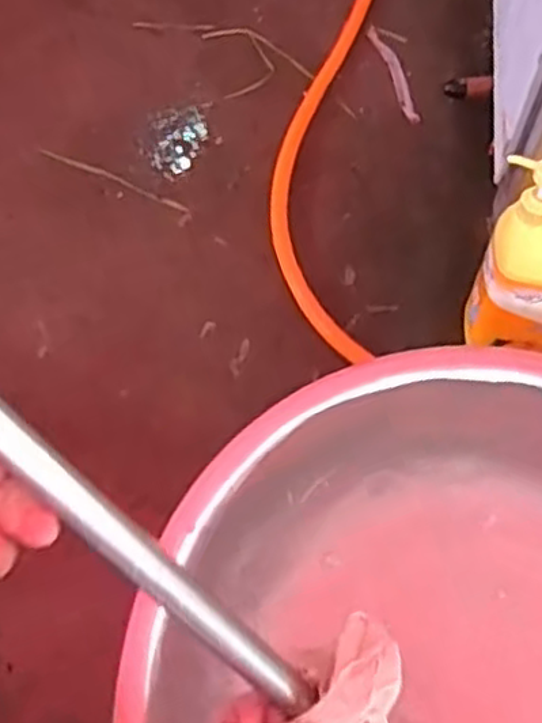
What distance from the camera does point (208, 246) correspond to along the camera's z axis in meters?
1.027

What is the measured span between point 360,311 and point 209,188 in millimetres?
256

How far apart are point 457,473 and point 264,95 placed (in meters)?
0.661

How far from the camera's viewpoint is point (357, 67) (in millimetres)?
1197

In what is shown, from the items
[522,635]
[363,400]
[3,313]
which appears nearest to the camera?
[522,635]

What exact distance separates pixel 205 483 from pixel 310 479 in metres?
0.085

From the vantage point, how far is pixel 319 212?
1085 mm

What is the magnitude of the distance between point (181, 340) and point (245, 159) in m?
0.277

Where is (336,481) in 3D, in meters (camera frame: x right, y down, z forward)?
(0.055, 0.097, 0.721)

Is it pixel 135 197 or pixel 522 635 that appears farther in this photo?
pixel 135 197

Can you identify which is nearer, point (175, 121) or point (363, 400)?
point (363, 400)

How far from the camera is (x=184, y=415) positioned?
0.933 m

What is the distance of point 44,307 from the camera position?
0.992m

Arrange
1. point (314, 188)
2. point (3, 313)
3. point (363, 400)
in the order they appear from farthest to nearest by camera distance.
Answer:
point (314, 188), point (3, 313), point (363, 400)

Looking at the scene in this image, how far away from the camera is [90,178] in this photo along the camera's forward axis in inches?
42.81

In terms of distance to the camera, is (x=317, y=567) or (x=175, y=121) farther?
(x=175, y=121)

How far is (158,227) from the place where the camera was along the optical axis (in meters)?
1.043

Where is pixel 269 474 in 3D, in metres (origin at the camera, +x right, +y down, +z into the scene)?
(0.000, 0.090, 0.715)

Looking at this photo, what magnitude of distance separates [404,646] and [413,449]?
0.155 metres

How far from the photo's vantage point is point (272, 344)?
961 millimetres

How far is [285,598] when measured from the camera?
695 millimetres

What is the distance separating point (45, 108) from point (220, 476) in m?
0.672

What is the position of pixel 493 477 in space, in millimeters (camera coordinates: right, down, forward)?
(189, 96, 730)
